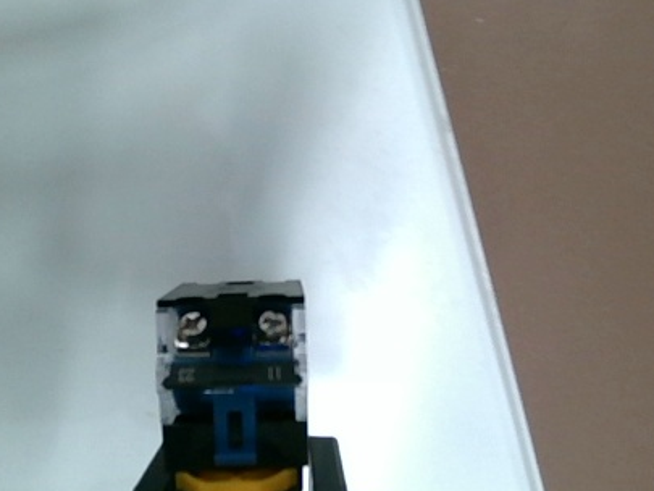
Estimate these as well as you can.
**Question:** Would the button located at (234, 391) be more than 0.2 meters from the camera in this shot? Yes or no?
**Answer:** no

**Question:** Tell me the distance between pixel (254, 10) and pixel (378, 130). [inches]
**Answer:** 2.7 inches

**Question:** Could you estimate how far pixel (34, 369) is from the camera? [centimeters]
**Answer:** 24.5 centimeters

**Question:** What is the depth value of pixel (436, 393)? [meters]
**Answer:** 0.246 meters

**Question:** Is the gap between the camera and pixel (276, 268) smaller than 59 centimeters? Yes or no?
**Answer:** yes

